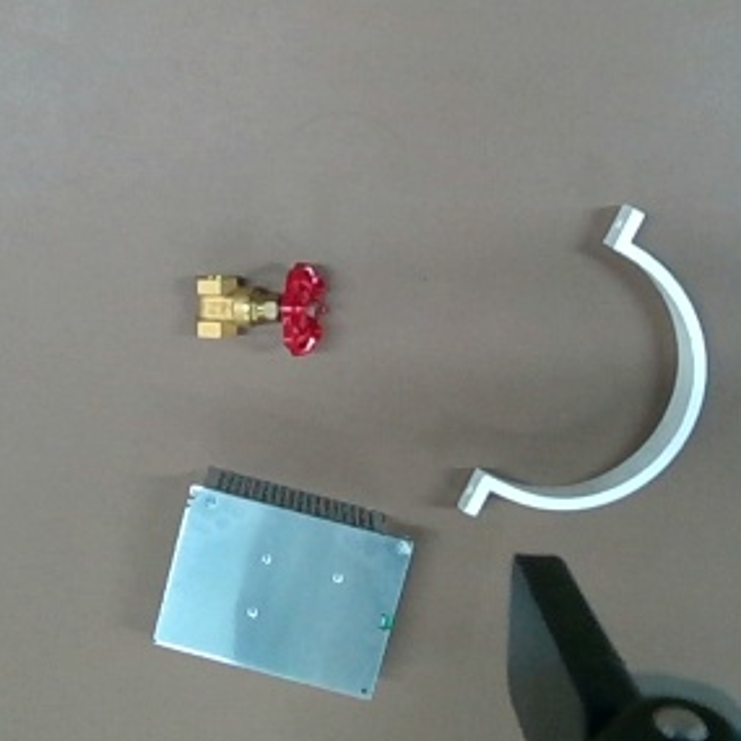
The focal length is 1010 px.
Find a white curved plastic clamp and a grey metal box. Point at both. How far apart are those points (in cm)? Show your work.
White curved plastic clamp: at (669, 438), depth ≈ 56.6 cm
Grey metal box: at (287, 581), depth ≈ 56.8 cm
Difference across the image ≈ 23.0 cm
Depth difference = 56.8 - 56.6 = 0.2 cm
Total distance = √(difference across the image² + depth difference²) = √(23.0² + 0.2²) = 23.0 cm
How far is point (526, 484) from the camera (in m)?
0.59
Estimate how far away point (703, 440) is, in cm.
58.9
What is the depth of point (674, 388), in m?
0.58
